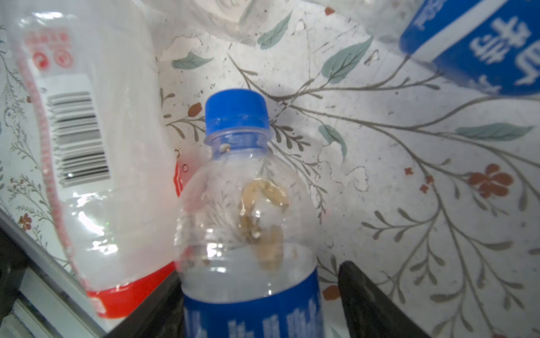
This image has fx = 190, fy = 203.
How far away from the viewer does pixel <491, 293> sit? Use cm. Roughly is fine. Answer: 9 cm, roughly.
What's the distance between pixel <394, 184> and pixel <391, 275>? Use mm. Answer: Straight line: 44 mm.
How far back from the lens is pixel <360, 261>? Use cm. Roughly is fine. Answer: Estimated at 10 cm.
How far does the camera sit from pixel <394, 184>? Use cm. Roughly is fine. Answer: It's about 10 cm away.
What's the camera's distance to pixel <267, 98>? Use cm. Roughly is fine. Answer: 12 cm or so.
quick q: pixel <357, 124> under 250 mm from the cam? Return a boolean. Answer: true
